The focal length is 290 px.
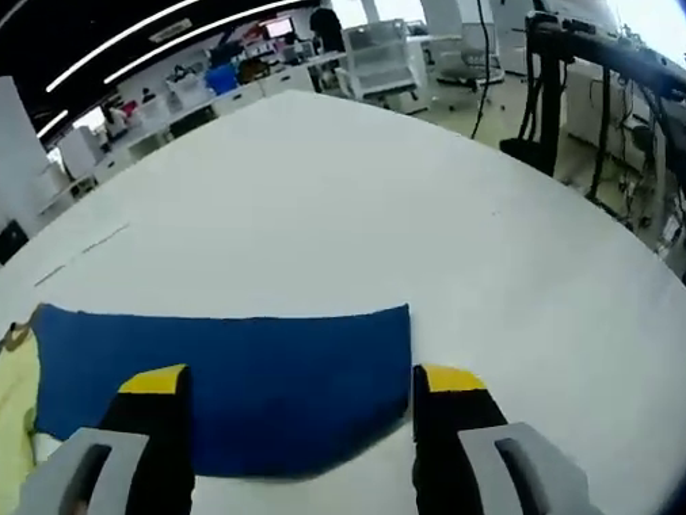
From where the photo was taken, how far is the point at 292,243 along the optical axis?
21.6cm

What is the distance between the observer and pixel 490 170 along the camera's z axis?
0.743 ft

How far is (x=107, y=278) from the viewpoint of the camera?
0.827 feet

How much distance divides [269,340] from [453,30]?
417.5 cm

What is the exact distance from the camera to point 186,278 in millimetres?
216

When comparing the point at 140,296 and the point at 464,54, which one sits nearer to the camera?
the point at 140,296

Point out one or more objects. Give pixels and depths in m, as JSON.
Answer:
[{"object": "blue sleeve", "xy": [239, 381], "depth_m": 0.135}]

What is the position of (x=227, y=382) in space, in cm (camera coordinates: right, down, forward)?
(-6.0, 6.9, 13.5)

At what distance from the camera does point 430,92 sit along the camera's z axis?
2916 millimetres

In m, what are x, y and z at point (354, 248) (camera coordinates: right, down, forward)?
(0.008, -0.006, 0.196)

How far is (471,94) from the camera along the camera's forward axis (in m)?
2.679

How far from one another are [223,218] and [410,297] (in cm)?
20.9

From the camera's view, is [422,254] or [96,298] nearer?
[422,254]

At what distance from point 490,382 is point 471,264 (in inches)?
2.88

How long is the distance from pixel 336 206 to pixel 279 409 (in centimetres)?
16.8

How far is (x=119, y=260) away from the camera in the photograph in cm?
27.4

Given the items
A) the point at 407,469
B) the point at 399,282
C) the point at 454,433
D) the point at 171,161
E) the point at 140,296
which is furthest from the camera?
the point at 171,161

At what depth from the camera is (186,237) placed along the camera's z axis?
0.267m
